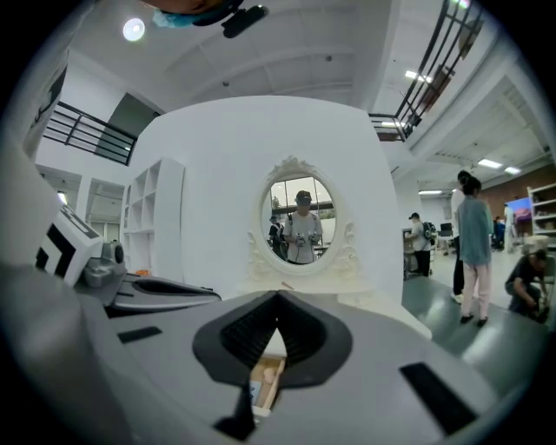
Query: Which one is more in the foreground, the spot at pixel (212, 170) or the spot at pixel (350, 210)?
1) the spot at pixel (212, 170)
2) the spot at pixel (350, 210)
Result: 2)
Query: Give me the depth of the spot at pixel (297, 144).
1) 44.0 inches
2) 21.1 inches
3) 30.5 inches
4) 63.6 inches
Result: 3)
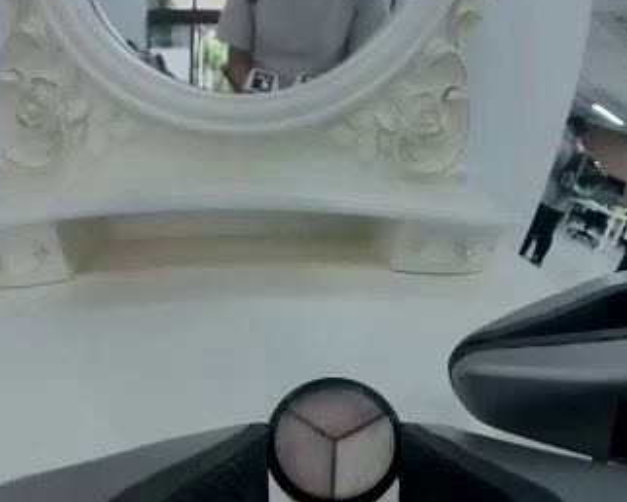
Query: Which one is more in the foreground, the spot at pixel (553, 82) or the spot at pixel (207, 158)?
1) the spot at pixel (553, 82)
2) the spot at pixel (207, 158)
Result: 2)
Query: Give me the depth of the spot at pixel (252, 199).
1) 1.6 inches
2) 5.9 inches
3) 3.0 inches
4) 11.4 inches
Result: 4)
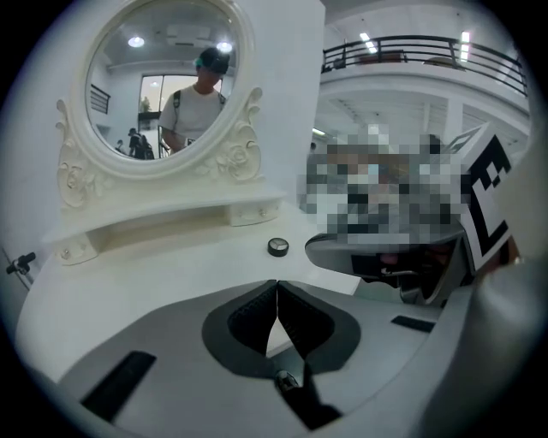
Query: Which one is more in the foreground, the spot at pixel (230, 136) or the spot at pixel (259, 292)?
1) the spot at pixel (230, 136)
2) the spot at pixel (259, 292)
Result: 2)
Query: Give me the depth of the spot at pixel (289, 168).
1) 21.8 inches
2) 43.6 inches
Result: 1)
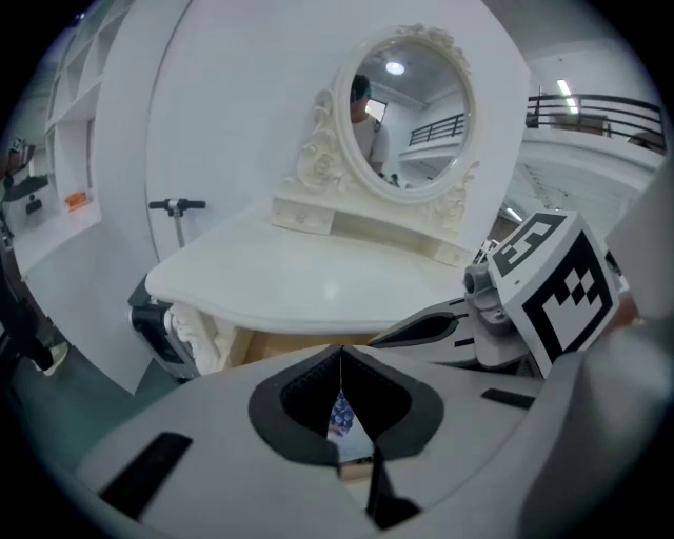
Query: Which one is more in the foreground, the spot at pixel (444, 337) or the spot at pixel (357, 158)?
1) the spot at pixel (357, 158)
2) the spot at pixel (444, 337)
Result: 2)
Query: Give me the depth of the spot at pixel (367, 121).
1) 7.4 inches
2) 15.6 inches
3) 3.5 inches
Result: 2)
